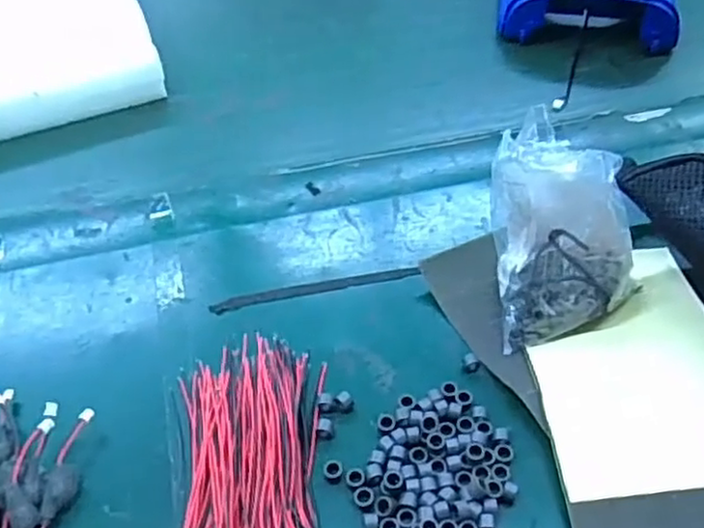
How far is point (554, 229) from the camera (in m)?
0.40
